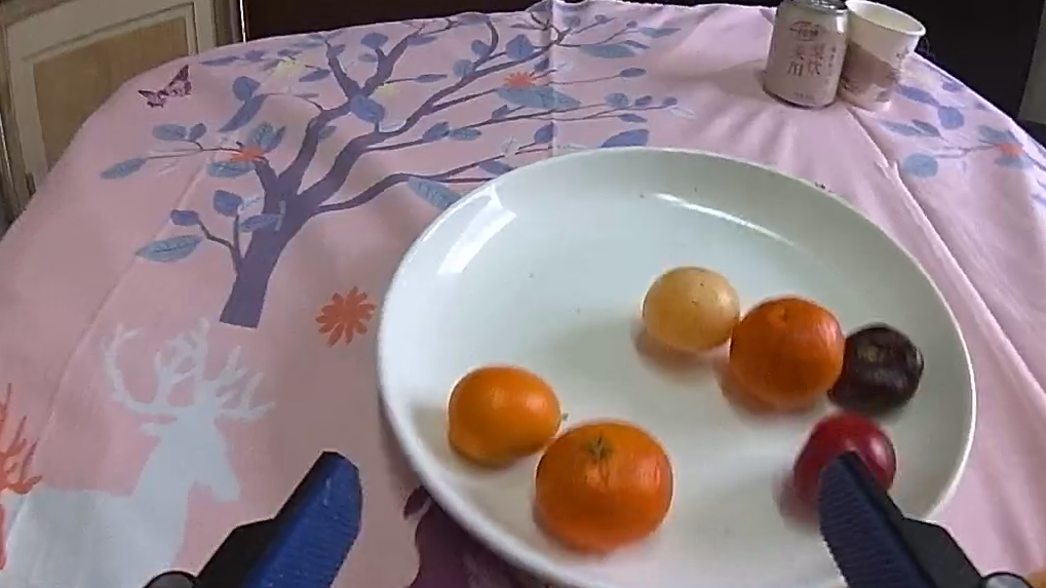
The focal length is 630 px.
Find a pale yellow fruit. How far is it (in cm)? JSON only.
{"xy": [691, 308], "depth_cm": 25.8}
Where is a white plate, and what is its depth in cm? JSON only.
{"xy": [496, 275], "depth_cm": 30.0}
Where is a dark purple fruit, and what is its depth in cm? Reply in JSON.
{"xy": [878, 369], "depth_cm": 25.0}
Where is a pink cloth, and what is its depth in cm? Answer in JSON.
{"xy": [85, 337], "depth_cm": 25.8}
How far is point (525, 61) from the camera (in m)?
0.52
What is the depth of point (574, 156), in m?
0.34
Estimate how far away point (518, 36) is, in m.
0.55
